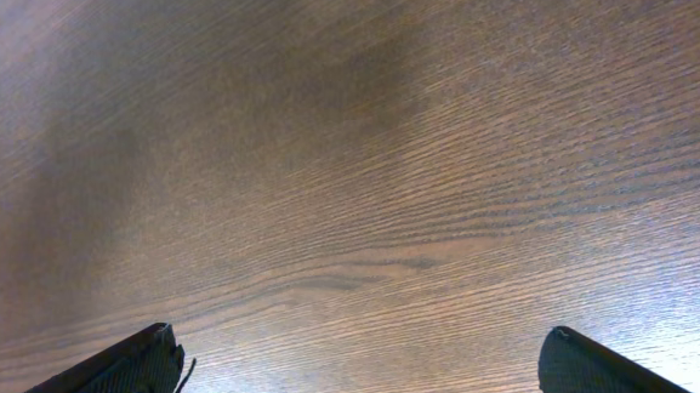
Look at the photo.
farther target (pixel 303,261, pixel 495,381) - pixel 303,261
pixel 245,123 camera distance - 27.2 centimeters
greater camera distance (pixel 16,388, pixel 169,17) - pixel 16,388
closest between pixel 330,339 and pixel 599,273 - pixel 599,273
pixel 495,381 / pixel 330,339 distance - 10.3 centimeters
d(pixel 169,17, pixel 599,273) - 32.7 centimeters
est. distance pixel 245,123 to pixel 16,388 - 36.2 centimeters
